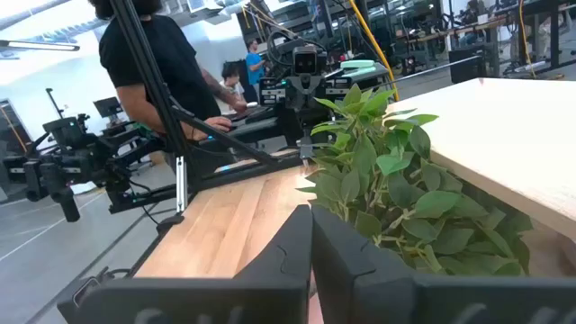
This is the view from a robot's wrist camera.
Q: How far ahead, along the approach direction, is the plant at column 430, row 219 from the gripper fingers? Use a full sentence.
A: The forward distance from the fingertips along the gripper's axis to the plant is 104mm.
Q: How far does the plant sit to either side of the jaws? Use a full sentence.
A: Seen from the wrist camera, the plant is offset from the fingertips by 104mm to the right.
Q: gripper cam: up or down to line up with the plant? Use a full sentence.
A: To point straight at the plant, the robot's hand shifts in its camera picture down.
